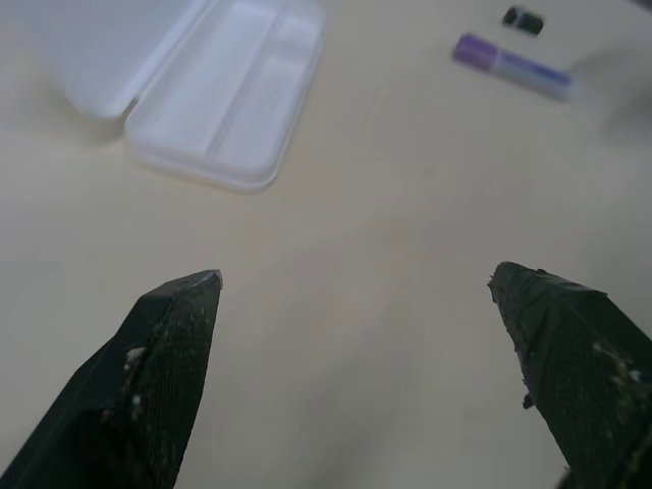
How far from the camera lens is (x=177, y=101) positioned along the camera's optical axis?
0.264 metres

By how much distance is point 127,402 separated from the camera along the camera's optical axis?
5.8 centimetres

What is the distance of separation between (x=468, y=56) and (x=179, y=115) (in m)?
0.262

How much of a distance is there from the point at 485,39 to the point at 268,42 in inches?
9.06

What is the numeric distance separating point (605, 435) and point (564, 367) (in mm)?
13

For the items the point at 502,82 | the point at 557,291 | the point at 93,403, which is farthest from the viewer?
the point at 502,82

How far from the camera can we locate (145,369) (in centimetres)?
6.2

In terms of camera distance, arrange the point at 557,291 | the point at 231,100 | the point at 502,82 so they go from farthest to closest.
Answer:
the point at 502,82, the point at 231,100, the point at 557,291

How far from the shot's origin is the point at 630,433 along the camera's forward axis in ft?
0.193

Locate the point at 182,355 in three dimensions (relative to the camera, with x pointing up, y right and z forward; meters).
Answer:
(-0.020, -0.027, 0.075)

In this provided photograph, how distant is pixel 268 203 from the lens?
0.233 m

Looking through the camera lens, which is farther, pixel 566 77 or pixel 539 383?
pixel 566 77

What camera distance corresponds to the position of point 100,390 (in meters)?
0.058

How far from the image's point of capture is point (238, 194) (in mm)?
233

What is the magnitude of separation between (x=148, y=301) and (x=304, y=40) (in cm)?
31.4

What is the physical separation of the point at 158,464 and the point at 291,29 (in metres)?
0.350

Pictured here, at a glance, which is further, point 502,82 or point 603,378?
point 502,82

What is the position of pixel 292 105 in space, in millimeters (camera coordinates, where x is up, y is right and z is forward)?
(101, -23, 284)

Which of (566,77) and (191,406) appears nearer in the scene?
(191,406)

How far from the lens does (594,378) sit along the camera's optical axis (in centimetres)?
6.5

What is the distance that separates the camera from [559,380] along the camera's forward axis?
2.93 inches

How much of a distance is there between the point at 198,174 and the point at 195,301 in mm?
169

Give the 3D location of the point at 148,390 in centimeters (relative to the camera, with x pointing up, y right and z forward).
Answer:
(-2.2, -2.7, 6.1)
